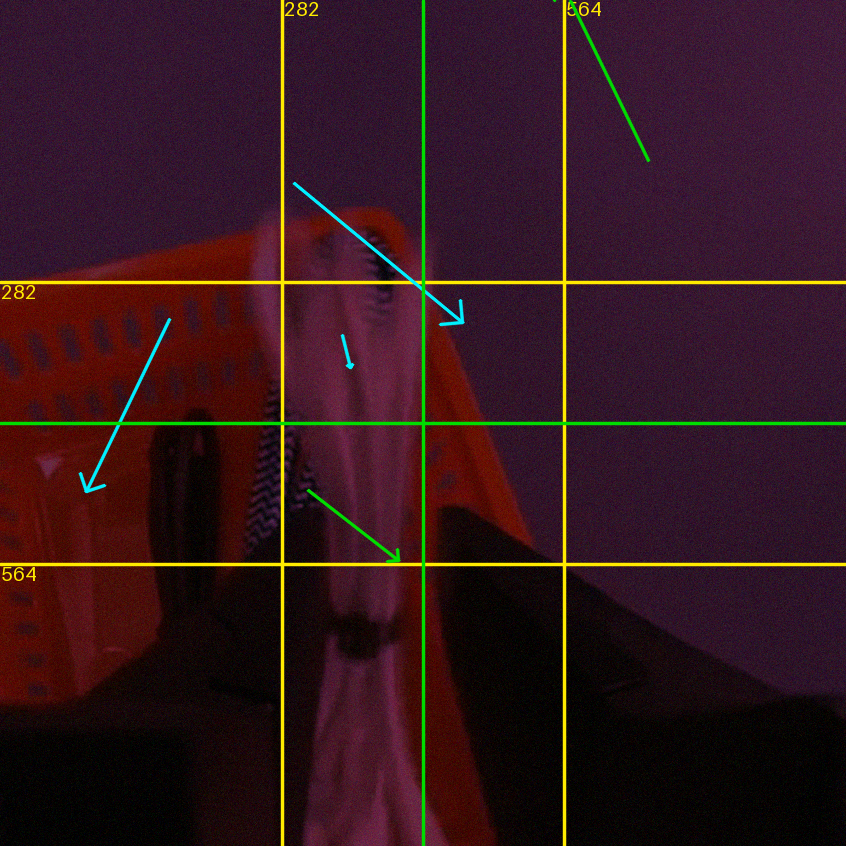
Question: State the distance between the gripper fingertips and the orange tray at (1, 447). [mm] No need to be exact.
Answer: 108

